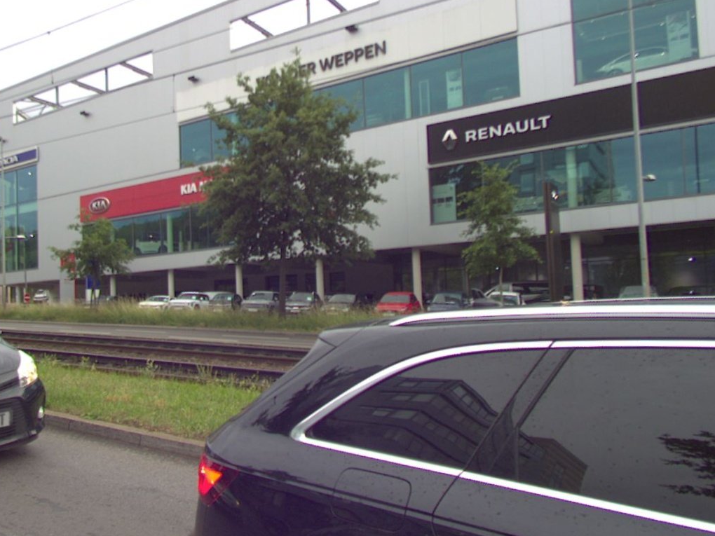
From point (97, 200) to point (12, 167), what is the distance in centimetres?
1154

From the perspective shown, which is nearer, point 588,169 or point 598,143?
point 598,143

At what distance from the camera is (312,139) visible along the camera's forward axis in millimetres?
27116

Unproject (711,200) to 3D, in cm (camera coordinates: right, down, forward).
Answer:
(1421, -272, 3198)

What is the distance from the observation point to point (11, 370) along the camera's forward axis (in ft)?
17.5

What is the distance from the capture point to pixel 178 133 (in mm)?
46541

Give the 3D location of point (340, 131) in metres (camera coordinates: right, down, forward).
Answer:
(-0.83, -5.79, 30.82)

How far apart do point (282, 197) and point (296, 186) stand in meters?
0.78

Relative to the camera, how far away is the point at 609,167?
33.9 meters

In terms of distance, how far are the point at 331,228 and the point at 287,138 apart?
4.28 meters

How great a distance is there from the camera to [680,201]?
107ft

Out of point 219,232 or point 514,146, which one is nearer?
point 219,232

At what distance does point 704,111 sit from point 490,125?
8.75m

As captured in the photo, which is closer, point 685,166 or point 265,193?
point 265,193

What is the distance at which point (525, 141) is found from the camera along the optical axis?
3541 cm

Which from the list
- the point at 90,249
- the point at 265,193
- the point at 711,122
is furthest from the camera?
the point at 90,249

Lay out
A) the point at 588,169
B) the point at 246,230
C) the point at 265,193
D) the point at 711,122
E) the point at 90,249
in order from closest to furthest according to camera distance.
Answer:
the point at 265,193, the point at 246,230, the point at 711,122, the point at 90,249, the point at 588,169

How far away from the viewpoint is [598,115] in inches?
1337

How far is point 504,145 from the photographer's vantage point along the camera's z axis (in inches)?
1414

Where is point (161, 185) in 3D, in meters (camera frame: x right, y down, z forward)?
(-13.47, -5.58, 46.75)

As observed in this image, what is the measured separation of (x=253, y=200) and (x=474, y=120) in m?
13.3

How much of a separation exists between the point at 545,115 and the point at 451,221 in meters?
11.2

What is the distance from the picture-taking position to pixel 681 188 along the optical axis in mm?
34415
